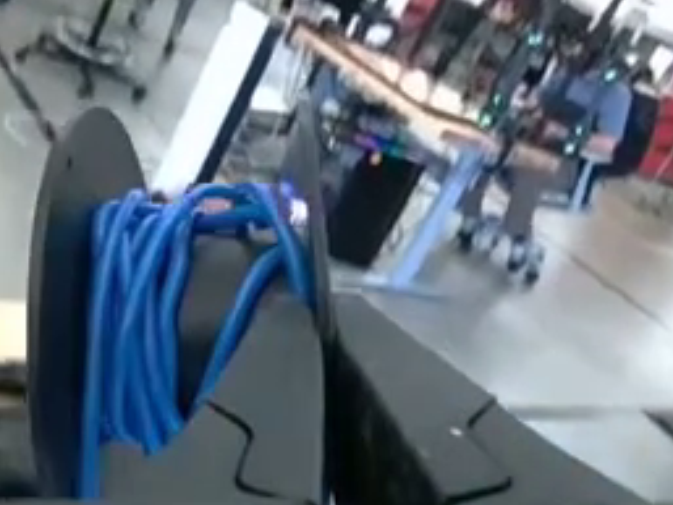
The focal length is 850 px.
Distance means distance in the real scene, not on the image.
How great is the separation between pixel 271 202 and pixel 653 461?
3.564m

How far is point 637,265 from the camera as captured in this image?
5865 millimetres

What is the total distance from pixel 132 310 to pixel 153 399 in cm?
1.2

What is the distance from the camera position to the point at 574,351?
4.015 m

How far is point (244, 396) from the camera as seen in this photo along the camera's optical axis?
74mm

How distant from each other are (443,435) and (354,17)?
13.609 feet

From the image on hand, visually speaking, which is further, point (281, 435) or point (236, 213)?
point (236, 213)

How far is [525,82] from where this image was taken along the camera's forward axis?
12.164 ft

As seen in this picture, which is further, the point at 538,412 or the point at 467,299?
the point at 467,299

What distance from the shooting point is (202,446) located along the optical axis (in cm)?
6.5

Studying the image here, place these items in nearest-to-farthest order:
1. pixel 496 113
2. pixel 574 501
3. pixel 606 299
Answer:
pixel 574 501 → pixel 496 113 → pixel 606 299

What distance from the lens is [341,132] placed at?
360.8 centimetres

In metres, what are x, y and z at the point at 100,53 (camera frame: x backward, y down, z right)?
(-4.223, -1.044, -1.239)

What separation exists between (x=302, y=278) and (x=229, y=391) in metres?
0.032

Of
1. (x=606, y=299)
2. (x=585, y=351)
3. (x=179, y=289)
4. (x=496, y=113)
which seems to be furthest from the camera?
(x=606, y=299)

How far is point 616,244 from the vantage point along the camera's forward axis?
20.095 ft

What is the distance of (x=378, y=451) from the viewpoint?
0.075 meters

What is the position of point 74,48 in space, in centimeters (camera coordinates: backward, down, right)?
(-414.9, -105.7, -135.8)

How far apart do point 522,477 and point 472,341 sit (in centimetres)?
357.6

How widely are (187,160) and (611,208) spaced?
191.22 inches

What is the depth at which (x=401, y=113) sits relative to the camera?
3248 mm

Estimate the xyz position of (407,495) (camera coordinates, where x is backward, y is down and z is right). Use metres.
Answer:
(-0.068, 0.019, 0.005)

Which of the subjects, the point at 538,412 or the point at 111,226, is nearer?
the point at 111,226
